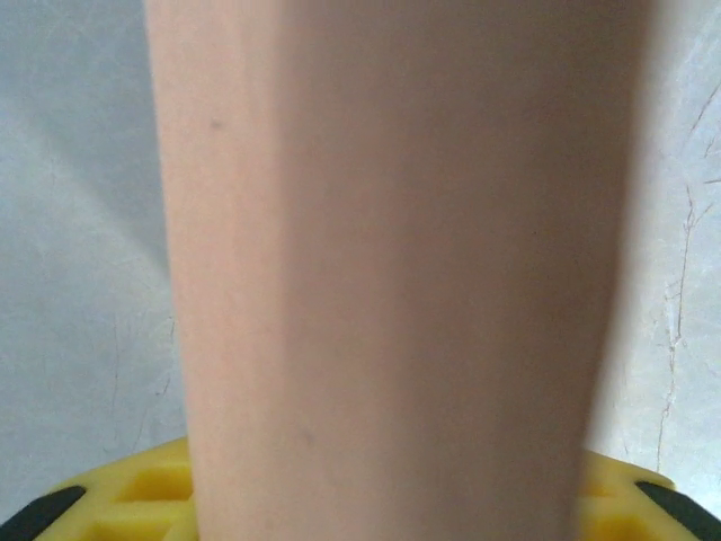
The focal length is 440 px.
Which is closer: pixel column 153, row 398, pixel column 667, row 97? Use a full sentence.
Measured from the camera, the closer of pixel column 153, row 398 and pixel column 667, row 97 is pixel column 667, row 97.
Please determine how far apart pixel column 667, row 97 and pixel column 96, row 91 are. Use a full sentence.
From pixel column 667, row 97 to pixel column 96, row 91 it is 19.7 centimeters.
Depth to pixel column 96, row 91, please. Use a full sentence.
Pixel column 96, row 91 has a depth from the camera of 16.2 centimeters.
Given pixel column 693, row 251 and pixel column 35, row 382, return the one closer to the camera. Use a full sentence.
Pixel column 693, row 251 and pixel column 35, row 382 differ in depth, and the closer of them is pixel column 693, row 251.
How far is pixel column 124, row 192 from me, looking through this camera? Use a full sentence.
The distance from the camera to pixel column 124, row 192 is 17.0 centimeters.
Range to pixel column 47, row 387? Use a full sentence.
The distance between the lens and pixel column 47, row 387 is 19.8 centimeters.
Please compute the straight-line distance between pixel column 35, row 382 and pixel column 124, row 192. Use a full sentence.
The estimated distance from pixel column 124, row 192 to pixel column 35, row 382 is 10.2 centimeters.
